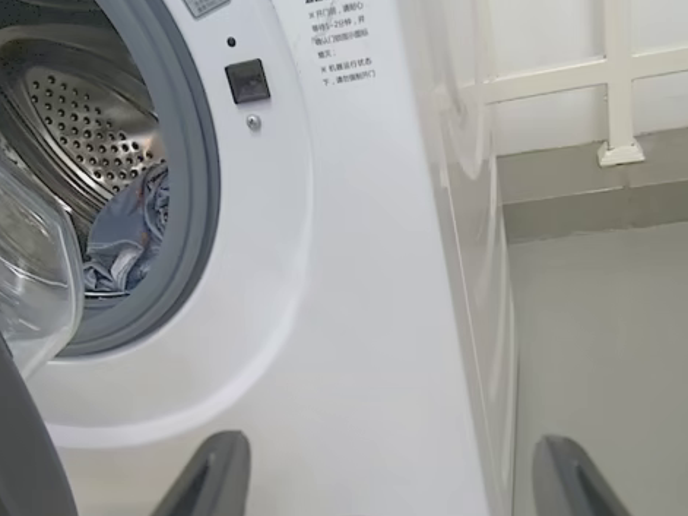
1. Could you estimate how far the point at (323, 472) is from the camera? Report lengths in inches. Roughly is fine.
approximately 19 in
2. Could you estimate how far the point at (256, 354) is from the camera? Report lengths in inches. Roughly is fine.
approximately 19 in
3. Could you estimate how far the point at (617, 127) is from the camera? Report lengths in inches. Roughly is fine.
approximately 42 in
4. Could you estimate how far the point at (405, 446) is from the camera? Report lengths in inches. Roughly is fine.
approximately 18 in
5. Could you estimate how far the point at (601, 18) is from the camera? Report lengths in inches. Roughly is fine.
approximately 41 in
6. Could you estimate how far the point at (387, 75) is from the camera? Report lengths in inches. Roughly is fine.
approximately 14 in
